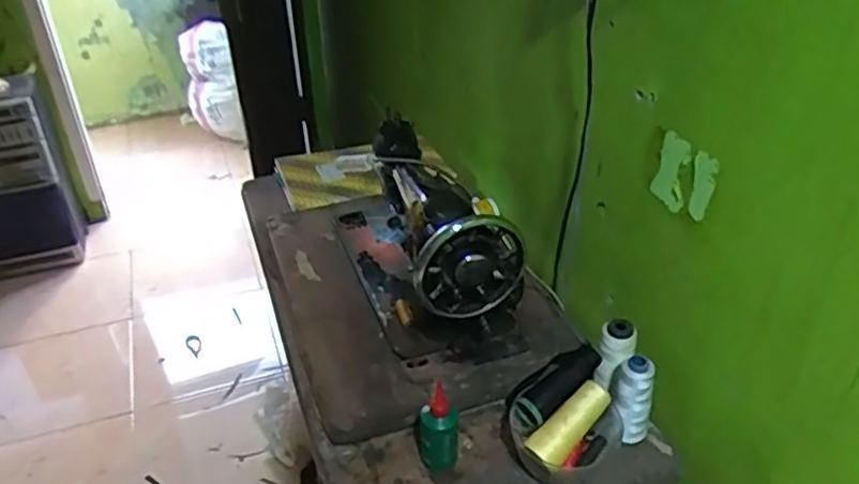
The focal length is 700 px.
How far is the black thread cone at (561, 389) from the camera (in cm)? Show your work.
Opposite edges: (518, 418), (593, 348)
Physical size ≈ 11.9 cm
Apparent size = √((593 − 518)² + (418 − 348)²) = 103 px
Depth = focal length × physical size ÷ apparent size = 700 × 11.9 ÷ 103 = 80.9 cm
